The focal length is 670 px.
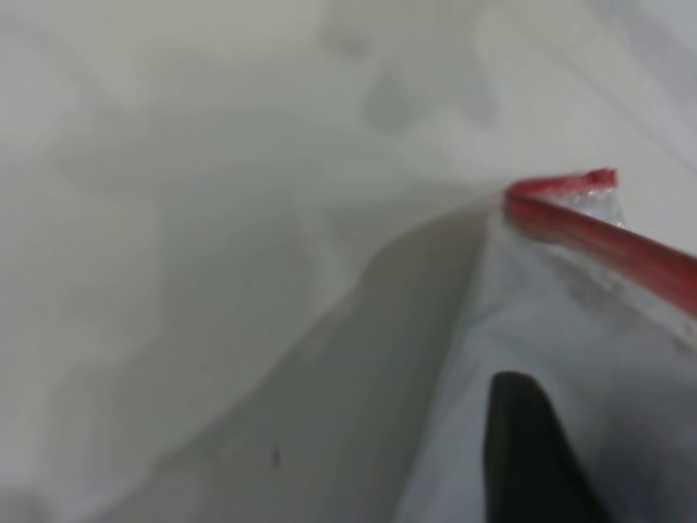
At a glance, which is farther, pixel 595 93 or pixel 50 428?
pixel 595 93

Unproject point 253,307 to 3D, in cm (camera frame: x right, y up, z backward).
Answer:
(-3.5, -1.3, -22.9)

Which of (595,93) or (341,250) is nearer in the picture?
(341,250)

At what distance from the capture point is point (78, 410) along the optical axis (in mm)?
185

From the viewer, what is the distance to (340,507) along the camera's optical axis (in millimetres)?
223

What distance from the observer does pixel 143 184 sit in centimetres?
22.4

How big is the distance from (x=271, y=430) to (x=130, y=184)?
9.3 centimetres

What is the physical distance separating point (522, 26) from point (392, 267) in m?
0.185

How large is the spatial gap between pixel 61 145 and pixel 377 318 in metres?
0.126

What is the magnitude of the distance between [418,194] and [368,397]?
0.319 ft

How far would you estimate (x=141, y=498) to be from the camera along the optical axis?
18.6 cm

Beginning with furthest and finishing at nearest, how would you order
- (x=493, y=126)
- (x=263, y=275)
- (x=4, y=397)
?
1. (x=493, y=126)
2. (x=263, y=275)
3. (x=4, y=397)

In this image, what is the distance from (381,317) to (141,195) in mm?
100

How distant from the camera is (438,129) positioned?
31.7 centimetres

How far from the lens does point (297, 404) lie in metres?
0.227

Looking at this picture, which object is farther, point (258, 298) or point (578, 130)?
point (578, 130)

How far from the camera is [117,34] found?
23.9 cm

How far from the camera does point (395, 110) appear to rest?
30.6 centimetres

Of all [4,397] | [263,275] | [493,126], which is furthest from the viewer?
[493,126]

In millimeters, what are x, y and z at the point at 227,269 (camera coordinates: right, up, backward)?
(-44, 0, -228)

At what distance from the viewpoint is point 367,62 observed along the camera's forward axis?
1.003 feet

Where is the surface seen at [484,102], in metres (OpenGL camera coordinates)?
(0.065, 0.085, -0.342)

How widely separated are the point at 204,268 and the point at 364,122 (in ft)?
0.356
